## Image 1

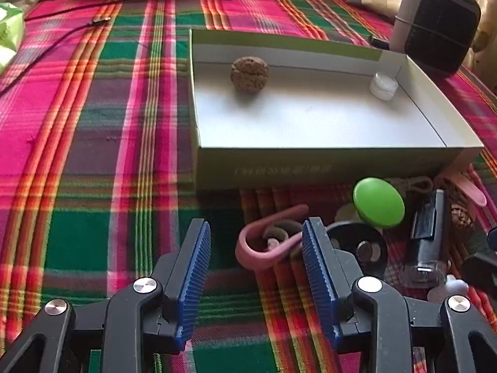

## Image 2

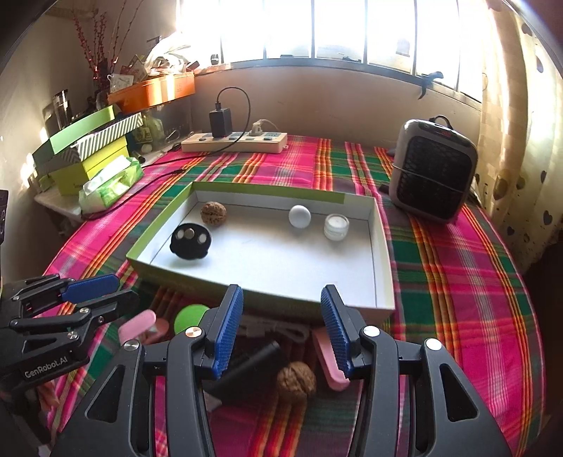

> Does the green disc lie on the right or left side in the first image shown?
right
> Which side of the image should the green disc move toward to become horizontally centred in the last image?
right
